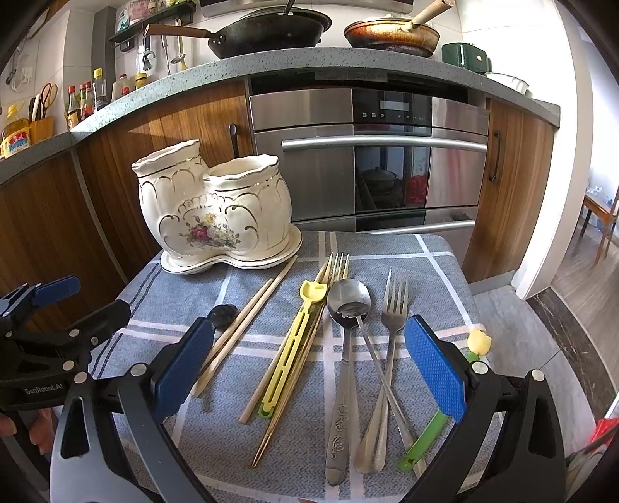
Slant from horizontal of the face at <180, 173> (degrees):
73
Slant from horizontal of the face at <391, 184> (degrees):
90
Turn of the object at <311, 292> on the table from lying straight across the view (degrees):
73
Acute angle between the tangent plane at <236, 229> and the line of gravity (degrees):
2
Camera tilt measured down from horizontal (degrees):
35
